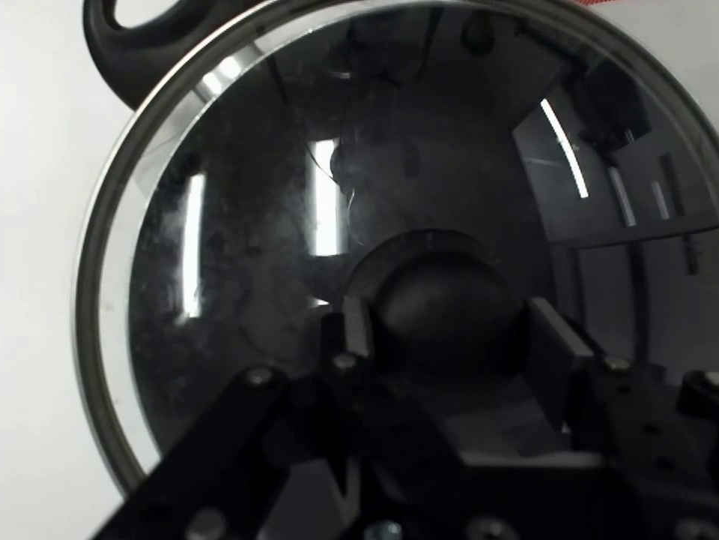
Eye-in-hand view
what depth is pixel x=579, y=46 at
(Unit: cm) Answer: Around 20.9 cm
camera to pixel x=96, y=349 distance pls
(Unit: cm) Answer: Around 20.3 cm
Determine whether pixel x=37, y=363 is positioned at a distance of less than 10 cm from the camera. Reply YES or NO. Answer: NO
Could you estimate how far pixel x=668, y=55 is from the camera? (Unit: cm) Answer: Around 31.1 cm
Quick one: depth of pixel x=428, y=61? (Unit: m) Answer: Around 0.206 m
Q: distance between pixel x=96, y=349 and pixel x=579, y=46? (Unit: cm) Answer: Around 21.4 cm
